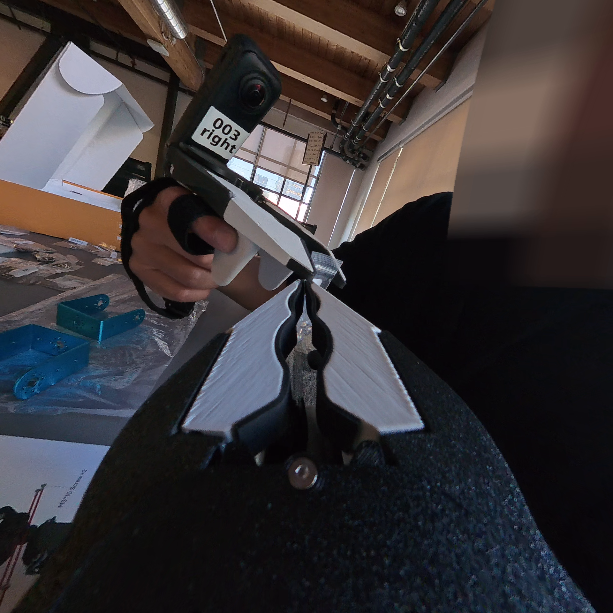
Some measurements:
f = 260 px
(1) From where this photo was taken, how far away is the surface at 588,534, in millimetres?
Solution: Its depth is about 182mm.
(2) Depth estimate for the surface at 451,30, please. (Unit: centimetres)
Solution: Maybe 276.1cm.
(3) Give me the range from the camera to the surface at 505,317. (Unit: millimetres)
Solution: 270mm from the camera.
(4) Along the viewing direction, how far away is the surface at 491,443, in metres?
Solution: 0.061m, roughly.
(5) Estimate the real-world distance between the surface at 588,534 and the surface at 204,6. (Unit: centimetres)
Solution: 603.7cm
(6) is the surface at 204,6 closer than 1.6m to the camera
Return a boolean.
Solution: false
